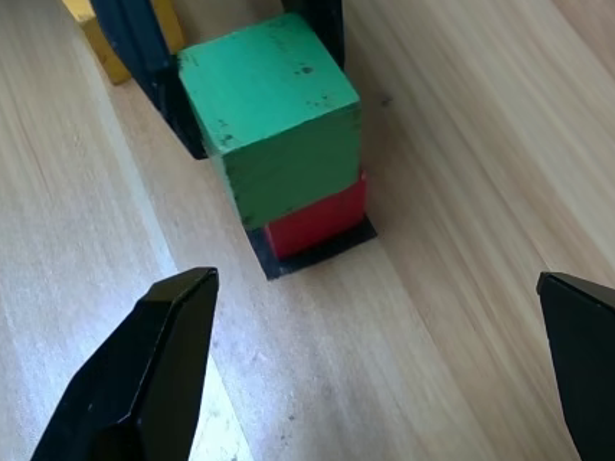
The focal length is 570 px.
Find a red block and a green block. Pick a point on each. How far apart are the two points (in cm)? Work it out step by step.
Red block: pixel (307, 226), depth ≈ 22.1 cm
Green block: pixel (275, 104), depth ≈ 15.8 cm
Difference across the image ≈ 3.1 cm
Depth difference = 22.1 - 15.8 = 6.3 cm
Total distance = sqrt(difference across the image^2 + depth difference^2) = sqrt(3.1^2 + 6.3^2) = 7.0 cm
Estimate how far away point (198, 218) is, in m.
0.24
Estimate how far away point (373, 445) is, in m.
0.21
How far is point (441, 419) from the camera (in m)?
0.21
